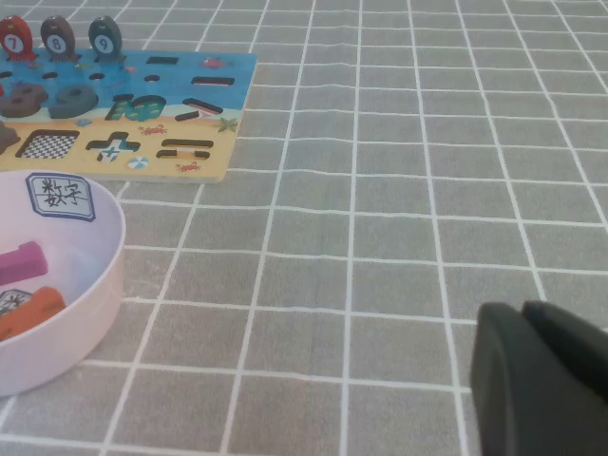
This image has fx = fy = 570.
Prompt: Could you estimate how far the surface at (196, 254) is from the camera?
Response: 319 millimetres.

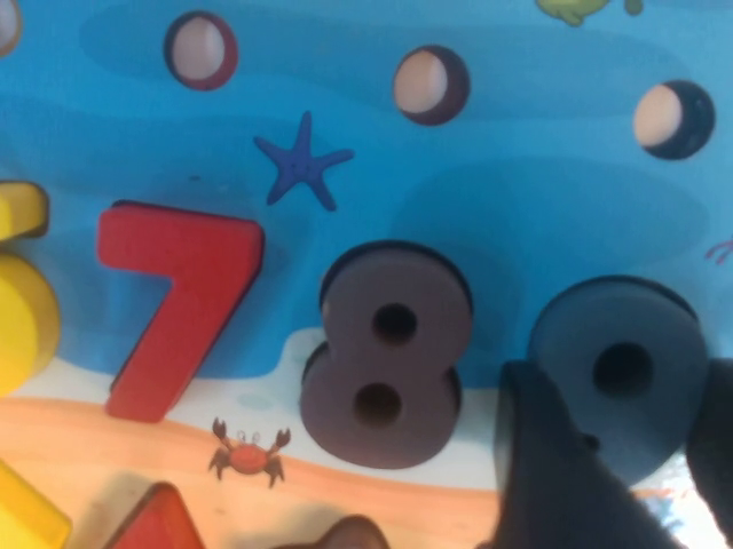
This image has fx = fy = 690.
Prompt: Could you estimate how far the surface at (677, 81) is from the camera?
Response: 114 millimetres.

